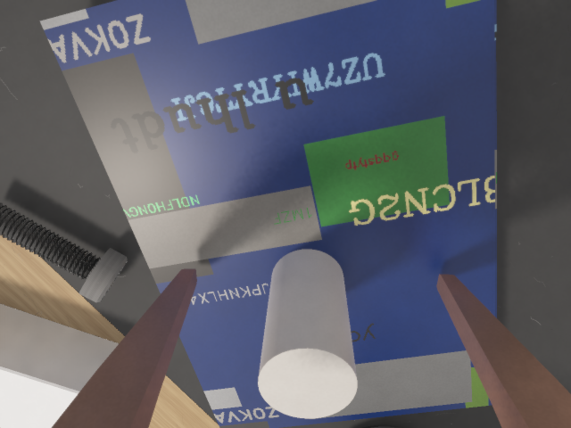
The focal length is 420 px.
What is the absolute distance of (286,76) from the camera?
0.133 metres

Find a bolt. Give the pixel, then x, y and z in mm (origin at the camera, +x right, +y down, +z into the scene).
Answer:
[63, 253], at (-93, 17, 174)

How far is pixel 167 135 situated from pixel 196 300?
0.072m

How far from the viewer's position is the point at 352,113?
0.450 feet

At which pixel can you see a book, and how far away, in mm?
(302,166), 146 mm

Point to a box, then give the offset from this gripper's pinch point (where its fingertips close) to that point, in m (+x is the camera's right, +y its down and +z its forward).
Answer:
(43,367), offset (-0.121, 0.045, 0.027)

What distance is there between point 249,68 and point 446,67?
6.2 centimetres

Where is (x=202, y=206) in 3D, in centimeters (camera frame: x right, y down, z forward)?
(-3.1, -0.3, 15.5)

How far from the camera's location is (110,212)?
0.591 ft

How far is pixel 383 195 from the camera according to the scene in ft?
0.492

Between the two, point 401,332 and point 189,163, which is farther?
point 401,332

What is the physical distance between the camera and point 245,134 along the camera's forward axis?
5.59 inches

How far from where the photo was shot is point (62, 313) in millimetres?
207

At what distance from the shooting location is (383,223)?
155 mm

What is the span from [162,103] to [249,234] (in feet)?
0.184

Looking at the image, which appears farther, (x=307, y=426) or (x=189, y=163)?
(x=307, y=426)

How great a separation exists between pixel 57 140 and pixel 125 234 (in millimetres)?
47

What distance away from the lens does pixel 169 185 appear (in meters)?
0.152

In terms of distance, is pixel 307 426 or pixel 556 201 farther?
pixel 307 426

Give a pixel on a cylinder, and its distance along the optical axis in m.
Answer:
(307,338), 0.119 m

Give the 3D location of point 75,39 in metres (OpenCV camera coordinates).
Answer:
(-0.066, -0.055, 0.131)
